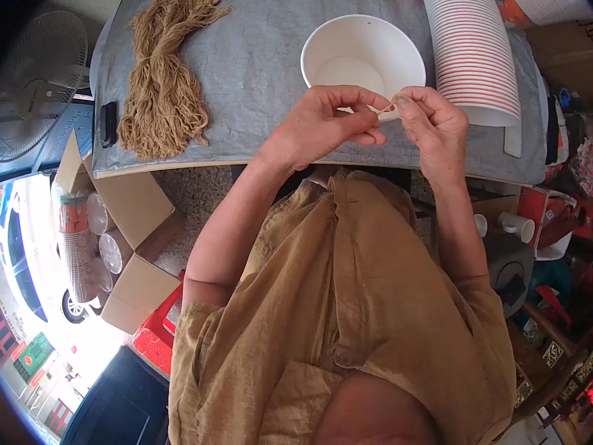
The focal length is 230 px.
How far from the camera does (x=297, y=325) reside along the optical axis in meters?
0.19

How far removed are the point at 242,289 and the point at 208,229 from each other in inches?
4.12

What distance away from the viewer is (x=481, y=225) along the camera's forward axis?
1.792ft

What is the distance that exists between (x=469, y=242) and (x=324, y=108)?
26.7cm

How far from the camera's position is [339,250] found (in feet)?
0.81

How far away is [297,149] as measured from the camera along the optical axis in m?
0.21

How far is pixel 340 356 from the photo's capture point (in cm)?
16.5

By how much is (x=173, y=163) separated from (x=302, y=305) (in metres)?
0.38

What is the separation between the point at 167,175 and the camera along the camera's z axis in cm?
106.4

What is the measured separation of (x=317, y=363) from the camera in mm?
162

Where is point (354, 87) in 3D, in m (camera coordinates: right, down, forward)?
(0.060, -0.145, 0.209)

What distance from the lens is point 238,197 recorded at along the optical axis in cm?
24.2

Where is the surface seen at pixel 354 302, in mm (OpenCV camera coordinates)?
(51, 72, 192)

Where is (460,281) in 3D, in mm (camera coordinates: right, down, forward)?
(255, 94, 280)

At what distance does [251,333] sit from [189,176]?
1.09 metres

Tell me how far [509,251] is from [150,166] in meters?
1.01

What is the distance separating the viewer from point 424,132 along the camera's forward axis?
0.644ft
